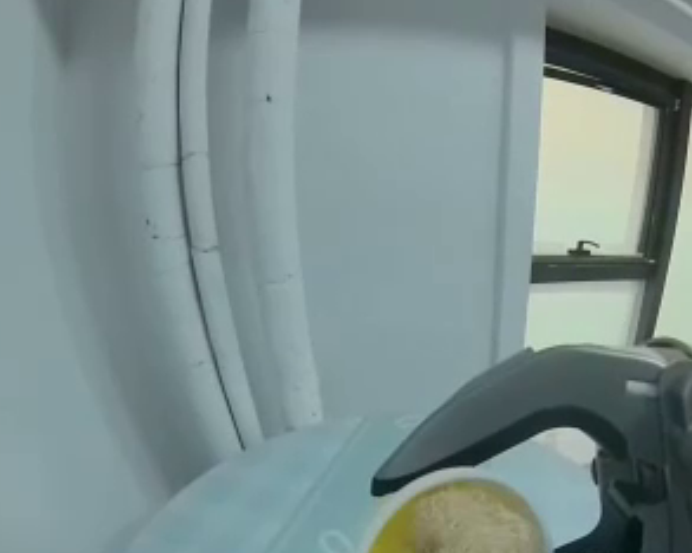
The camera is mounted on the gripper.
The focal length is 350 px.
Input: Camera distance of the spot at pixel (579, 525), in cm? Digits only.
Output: 34
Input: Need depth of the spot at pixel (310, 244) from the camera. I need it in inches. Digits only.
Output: 36
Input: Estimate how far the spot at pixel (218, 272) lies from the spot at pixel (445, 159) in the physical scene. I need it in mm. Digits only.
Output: 592
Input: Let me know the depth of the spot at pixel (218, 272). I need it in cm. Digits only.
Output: 69
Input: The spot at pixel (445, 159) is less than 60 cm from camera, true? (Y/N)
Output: N.
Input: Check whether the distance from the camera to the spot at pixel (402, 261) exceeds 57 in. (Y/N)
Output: N.
